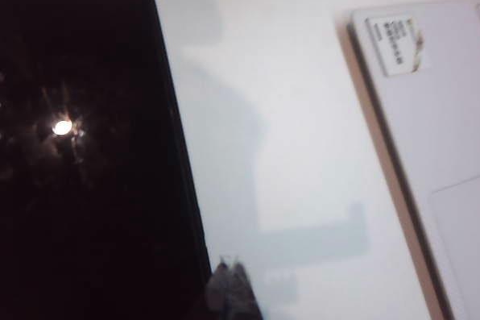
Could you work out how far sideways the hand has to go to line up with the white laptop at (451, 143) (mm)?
It's 97 mm to the right.
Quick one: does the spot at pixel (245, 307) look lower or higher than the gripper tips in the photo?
The spot at pixel (245, 307) is lower in the photo.
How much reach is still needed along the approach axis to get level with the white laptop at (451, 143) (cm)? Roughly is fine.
8 cm along the approach axis.
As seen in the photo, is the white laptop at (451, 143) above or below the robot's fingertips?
The white laptop at (451, 143) appears above the robot's fingertips in the photo.
